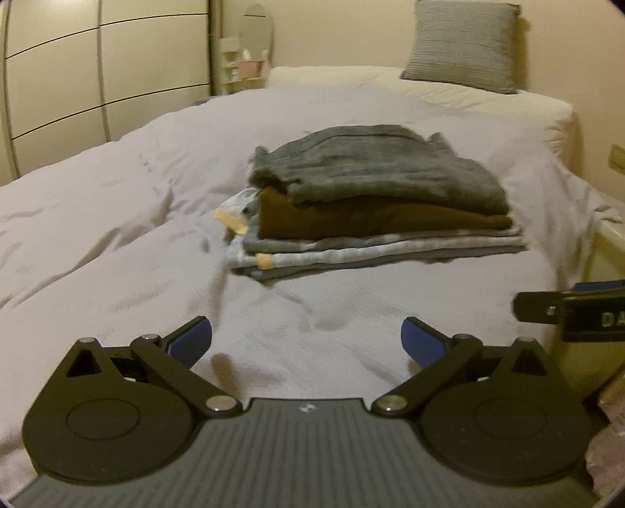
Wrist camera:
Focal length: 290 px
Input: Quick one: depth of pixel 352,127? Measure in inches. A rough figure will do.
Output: Roughly 14 inches from the viewpoint.
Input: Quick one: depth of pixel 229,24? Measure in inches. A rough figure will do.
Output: Roughly 69 inches from the viewpoint.
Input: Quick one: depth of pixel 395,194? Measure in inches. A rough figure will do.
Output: Roughly 10 inches from the viewpoint.
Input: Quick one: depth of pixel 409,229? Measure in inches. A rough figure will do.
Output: Roughly 10 inches from the viewpoint.
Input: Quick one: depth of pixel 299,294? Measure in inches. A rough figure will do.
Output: Roughly 9 inches from the viewpoint.
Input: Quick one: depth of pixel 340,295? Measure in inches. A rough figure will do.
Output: Roughly 9 inches from the viewpoint.
